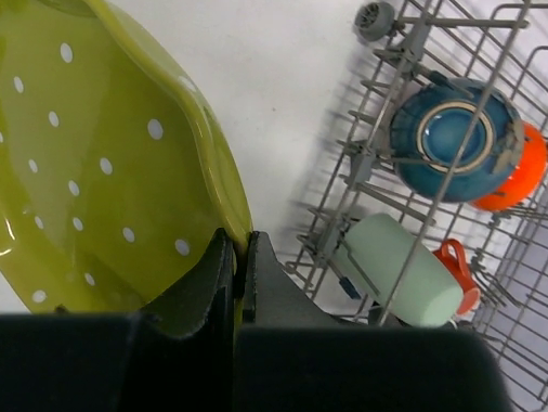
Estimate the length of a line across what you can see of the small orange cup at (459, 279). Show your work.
Actual size ≈ 7.9 cm
Edge pixels: (445, 240), (471, 310)
Size in the image = √((471 - 445)² + (310 - 240)²) = 75 px
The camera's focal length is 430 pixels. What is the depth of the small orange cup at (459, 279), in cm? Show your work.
Distance = focal length × actual size / size in the image = 430 × 7.9 / 75 = 45.3 cm
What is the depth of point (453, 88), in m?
0.370
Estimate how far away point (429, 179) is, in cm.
38.0
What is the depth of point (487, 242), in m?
0.629
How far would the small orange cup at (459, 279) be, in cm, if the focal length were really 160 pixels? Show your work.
Distance = focal length × actual size / size in the image = 160 × 7.9 / 75 = 16.9 cm
